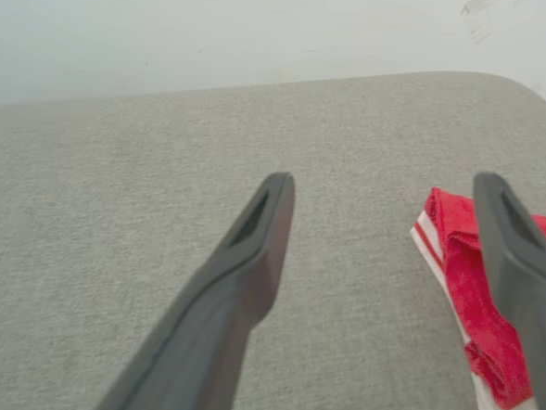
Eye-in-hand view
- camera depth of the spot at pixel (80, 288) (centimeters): 26.3
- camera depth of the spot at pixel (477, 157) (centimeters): 31.3
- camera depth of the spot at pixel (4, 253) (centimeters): 29.1
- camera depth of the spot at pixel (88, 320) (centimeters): 24.7
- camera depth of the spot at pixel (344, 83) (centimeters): 43.9
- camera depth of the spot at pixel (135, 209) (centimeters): 30.8
